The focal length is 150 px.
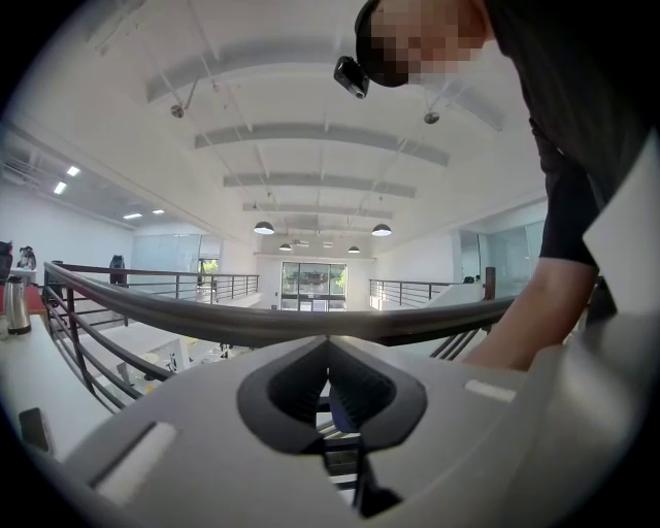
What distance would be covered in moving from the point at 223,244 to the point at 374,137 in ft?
16.236

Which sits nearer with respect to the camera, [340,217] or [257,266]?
[340,217]

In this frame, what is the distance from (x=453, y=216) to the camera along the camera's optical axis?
108.82 inches

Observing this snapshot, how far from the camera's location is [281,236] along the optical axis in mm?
7296

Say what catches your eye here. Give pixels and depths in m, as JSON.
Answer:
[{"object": "handrail", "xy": [258, 321], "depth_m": 0.273}]

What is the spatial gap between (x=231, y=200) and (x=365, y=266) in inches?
247.98

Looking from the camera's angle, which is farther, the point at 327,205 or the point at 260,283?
the point at 260,283

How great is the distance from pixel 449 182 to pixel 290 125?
3.409 metres

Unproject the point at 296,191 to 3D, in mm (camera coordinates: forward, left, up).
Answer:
(4310, 948, 2128)

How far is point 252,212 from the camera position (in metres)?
5.560

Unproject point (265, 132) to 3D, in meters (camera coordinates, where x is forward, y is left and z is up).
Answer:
(2.269, 1.160, 2.413)

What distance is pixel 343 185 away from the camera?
3797 mm

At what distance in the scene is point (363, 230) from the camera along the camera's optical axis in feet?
20.806

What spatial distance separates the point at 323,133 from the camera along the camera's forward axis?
7.761 feet

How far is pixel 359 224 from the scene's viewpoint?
20.217ft

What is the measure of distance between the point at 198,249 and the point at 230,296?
198.4 centimetres

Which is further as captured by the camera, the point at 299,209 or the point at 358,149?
the point at 299,209

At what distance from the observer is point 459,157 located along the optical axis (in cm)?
228.8
